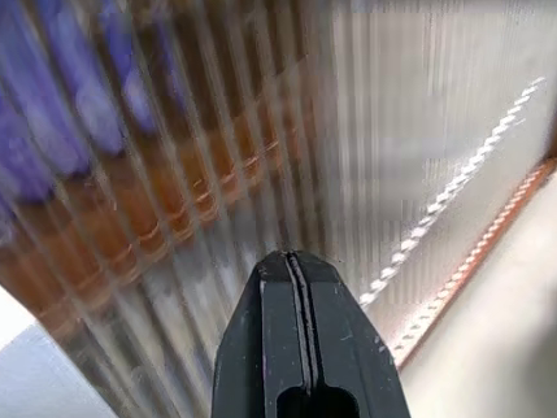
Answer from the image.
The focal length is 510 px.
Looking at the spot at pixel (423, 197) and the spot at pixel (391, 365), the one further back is the spot at pixel (423, 197).
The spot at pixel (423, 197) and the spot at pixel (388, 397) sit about 6.3 inches from each other.
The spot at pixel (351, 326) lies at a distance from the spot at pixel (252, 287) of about 0.8 inches.
